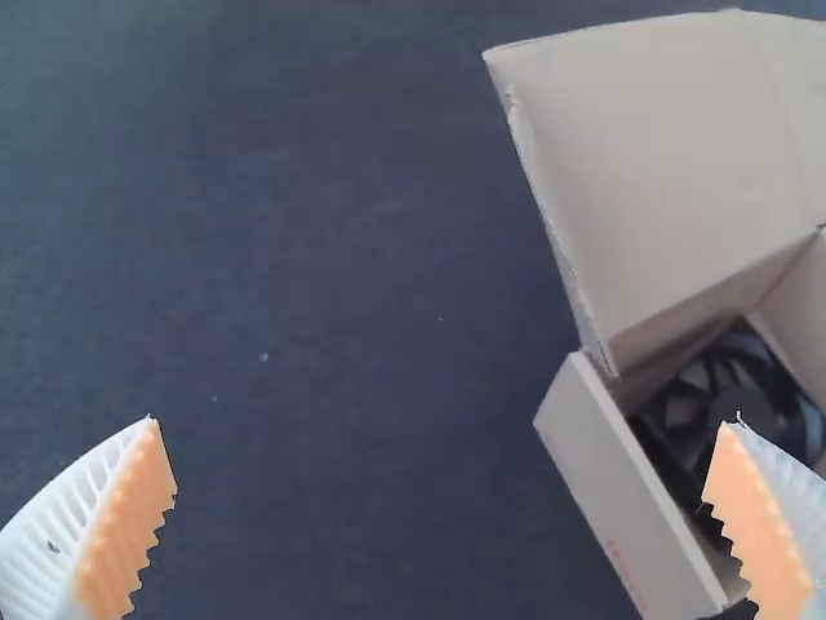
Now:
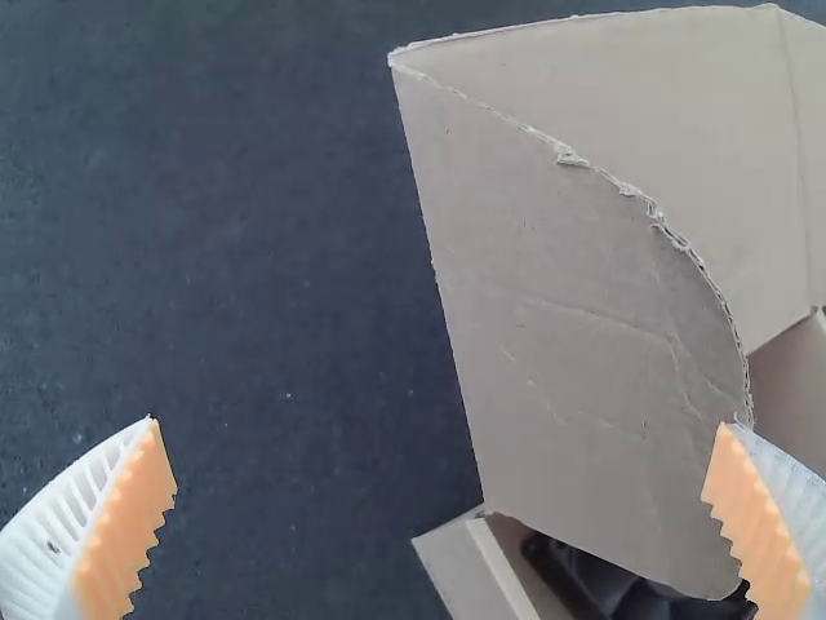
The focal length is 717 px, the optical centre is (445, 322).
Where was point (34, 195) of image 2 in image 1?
[216, 186]
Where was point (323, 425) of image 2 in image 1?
[462, 340]
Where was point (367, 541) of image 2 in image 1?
[498, 425]
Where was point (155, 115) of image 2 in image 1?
[313, 128]
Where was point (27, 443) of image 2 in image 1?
[219, 364]
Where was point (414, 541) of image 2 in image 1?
[535, 421]
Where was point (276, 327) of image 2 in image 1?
[424, 273]
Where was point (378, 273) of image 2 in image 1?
[498, 234]
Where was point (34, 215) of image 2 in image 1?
[218, 200]
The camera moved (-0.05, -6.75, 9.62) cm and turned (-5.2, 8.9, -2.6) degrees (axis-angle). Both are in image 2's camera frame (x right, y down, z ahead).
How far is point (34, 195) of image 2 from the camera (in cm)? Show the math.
In image 1: (216, 186)
Lens distortion: too large to triangulate
Depth ≈ 28.4 cm
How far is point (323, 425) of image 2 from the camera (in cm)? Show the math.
In image 1: (462, 340)
Lens distortion: small
Corrected for the turn = (462, 340) rotated by (5.2, -8.9, 2.6) degrees = (351, 273)
Disparity in y = 273 − 425 = -152 px
Pixels from centre = 273 − 322 = -49 px
Depth = (focal length × move down − pixels from centre × move ahead) / disparity = (717 × (-6.75) − (-49) × 9.62) / (-152) = (-4839.75 − (-471.38)) / (-152) = -4368.37 / (-152) = 28.7 cm
